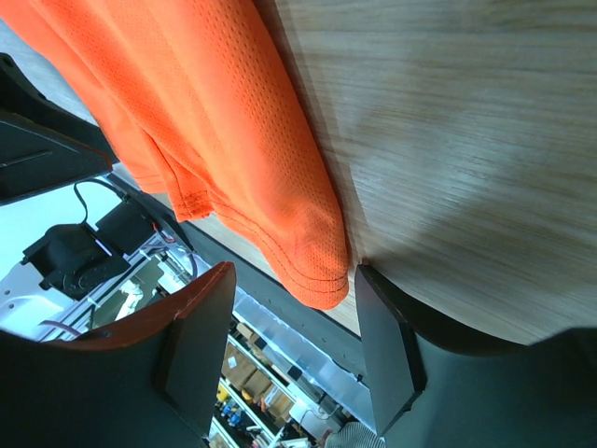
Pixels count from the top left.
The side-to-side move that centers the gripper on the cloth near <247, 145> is 0.5 inches to the left.
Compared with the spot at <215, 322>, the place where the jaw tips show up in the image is higher.
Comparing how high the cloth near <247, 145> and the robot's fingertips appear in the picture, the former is higher.
